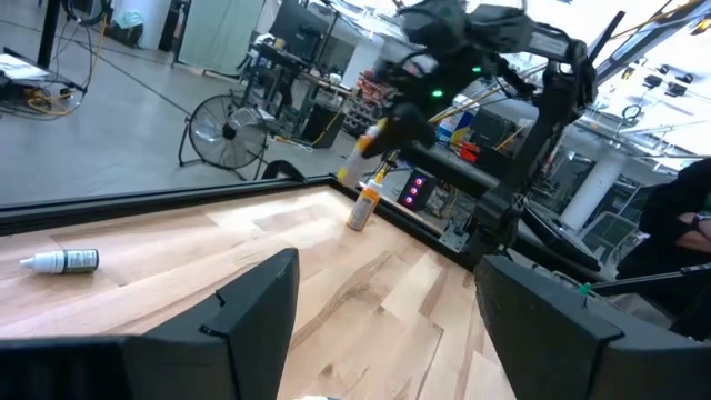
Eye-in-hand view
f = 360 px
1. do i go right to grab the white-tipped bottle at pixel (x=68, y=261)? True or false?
false
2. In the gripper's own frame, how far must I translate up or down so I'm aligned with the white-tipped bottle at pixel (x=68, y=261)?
down: 9.1 cm
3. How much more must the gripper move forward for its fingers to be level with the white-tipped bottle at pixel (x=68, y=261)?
16.4 cm
